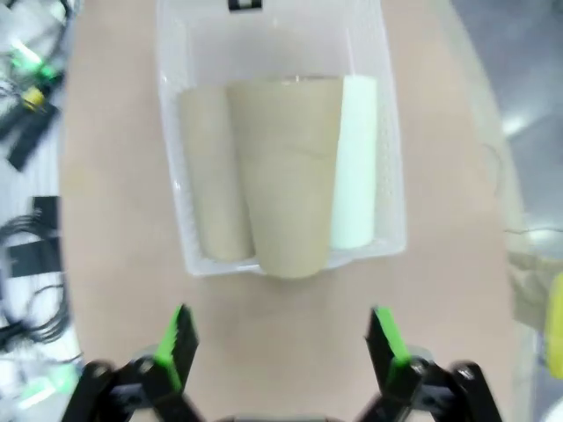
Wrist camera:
Query: What distance separates the mint cup from the camera? Reply in plain English.
Result: 27.6 cm.
